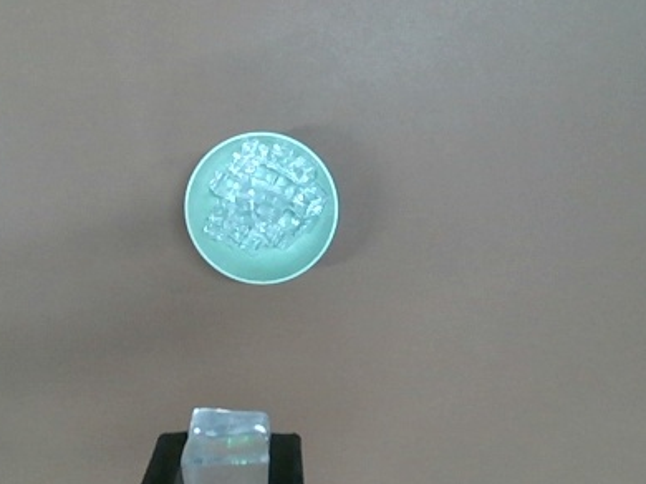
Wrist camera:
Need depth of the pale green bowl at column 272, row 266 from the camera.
59.6 centimetres
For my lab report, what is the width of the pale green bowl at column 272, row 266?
13.8 centimetres
